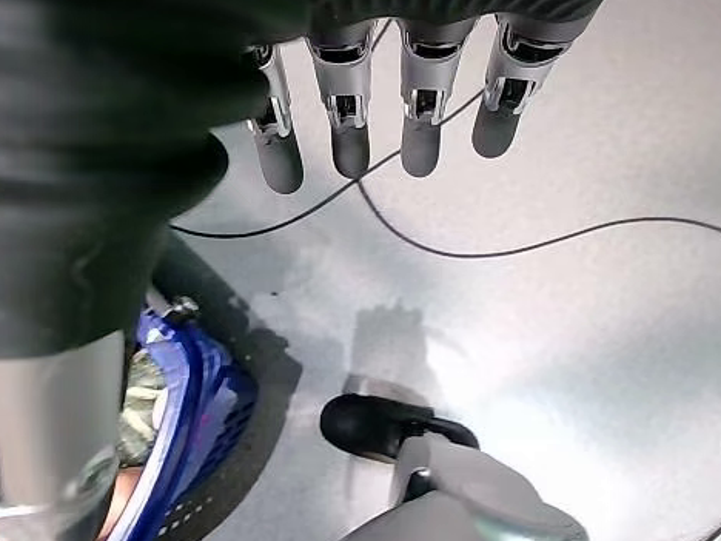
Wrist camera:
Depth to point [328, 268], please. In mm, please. 671 mm
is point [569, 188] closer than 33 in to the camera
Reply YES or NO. YES
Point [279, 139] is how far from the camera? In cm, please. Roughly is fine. 16 cm
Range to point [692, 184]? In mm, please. 621 mm
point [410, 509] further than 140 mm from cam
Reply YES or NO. YES
